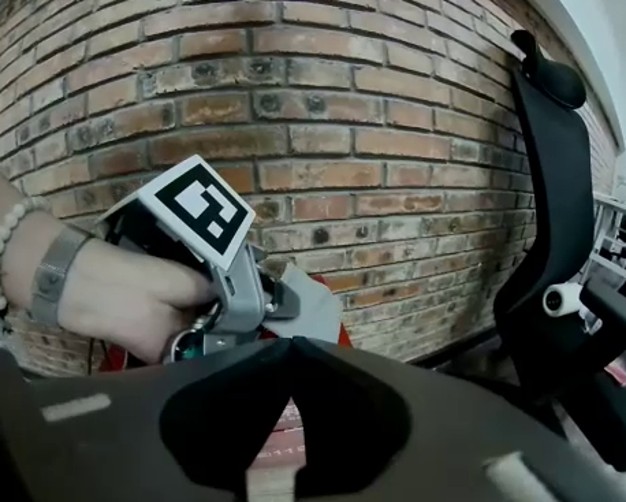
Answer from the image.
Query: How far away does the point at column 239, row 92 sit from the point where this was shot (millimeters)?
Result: 268 mm
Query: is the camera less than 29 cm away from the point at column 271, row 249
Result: No
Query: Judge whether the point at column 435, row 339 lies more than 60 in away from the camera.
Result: No
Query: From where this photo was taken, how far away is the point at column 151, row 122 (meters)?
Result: 0.25 m
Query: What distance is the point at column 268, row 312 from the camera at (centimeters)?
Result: 17 cm
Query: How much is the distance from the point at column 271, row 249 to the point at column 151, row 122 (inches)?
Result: 12 in
